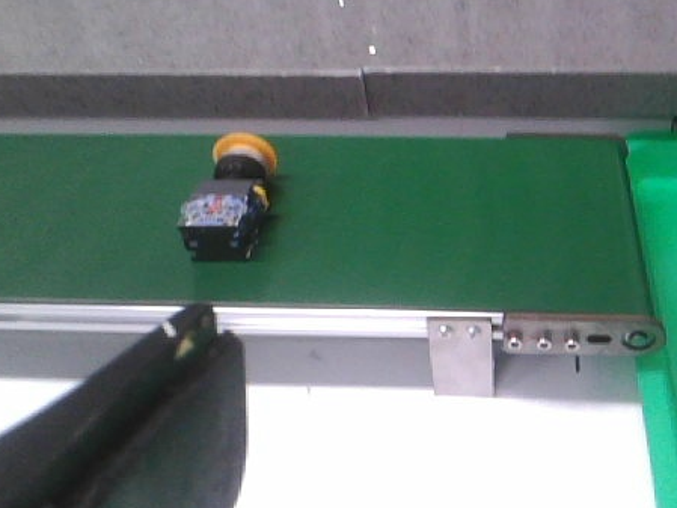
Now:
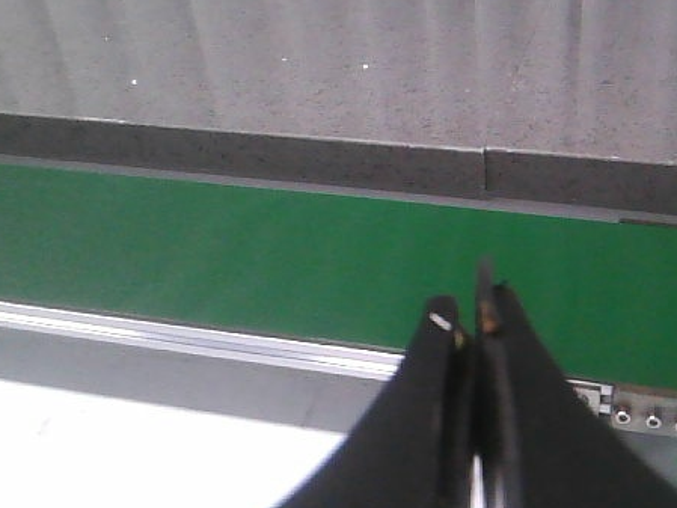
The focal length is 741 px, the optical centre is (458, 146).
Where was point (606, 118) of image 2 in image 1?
[488, 24]
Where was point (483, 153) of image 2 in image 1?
[361, 75]
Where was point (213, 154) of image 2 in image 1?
[62, 99]
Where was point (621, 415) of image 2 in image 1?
[513, 341]
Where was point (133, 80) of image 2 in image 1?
out of view
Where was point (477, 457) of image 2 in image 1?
on the gripper
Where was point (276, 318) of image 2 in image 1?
[148, 284]
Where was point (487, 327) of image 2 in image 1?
on the gripper
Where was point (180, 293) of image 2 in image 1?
[36, 267]
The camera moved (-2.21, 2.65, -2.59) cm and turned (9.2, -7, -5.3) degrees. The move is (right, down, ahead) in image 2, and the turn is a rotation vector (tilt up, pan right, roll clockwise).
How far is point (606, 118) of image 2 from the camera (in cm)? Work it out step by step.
Same point in image 1: (488, 24)
Lens distortion: small
Without the rotation = (488, 24) rotated by (-9.2, 7, 5.3) degrees = (584, 151)
Shift in y = 151 − 118 = 33 px
Pixels from centre = 151 − 146 = 5 px
Depth = (focal length × move down − pixels from centre × move ahead) ÷ shift = (741 × 2.65 − 5 × (-2.59)) ÷ 33 = (1963.65 − (-12.95)) ÷ 33 = 1976.6 ÷ 33 = 59.9 cm
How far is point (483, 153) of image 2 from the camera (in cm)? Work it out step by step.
Same point in image 1: (361, 75)
Lens distortion: small
Without the rotation = (361, 75) rotated by (-9.2, 7, 5.3) degrees = (454, 190)
Shift in y = 190 − 153 = 37 px
Pixels from centre = 190 − 146 = 44 px
Depth = (focal length × move down − pixels from centre × move ahead) ÷ shift = (741 × 2.65 − 44 × (-2.59)) ÷ 37 = (1963.65 − (-113.96)) ÷ 37 = 2077.61 ÷ 37 = 56.2 cm
